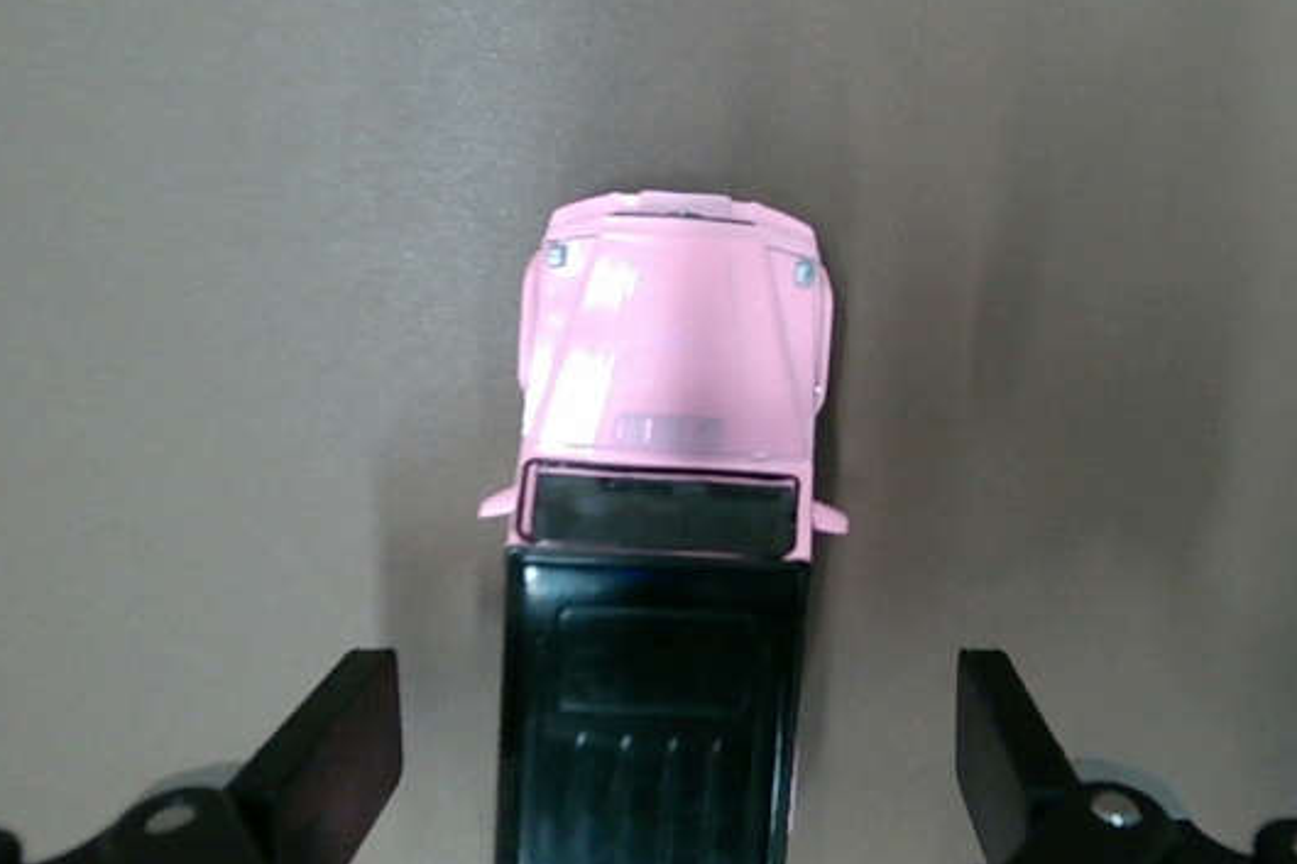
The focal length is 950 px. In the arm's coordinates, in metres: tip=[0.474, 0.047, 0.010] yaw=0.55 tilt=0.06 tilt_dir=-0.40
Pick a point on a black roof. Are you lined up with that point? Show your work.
Black roof: pixel (654, 718)
Going straight down, the gripper lands at: (679, 670)
Offset right in the image ≈ -0.002 m
Offset up in the image ≈ 0.007 m (as if seen from straight overhead; perspective puts the point's pixel below the landing spot)
Image right, in the arm's axes = (cos(yaw), sin(yaw)) = (cos(0.55), sin(0.55)) = (0.853, 0.523)
Image up, in the arm's axes = (-sin(yaw), cos(yaw)) = (-0.523, 0.853)
Move = offset right × image right + offset up × image up = -0.002 × (0.853, 0.523) + 0.007 × (-0.523, 0.853) = (-0.005, 0.005) m
Goal = tip + move = (0.474, 0.047) + (-0.005, 0.005) = (0.469, 0.052) m
Length of the move = √((-0.005)² + 0.005²) = 0.007 m
Lined up (within 0.02 m)? 0.007 < 0.02, so yes
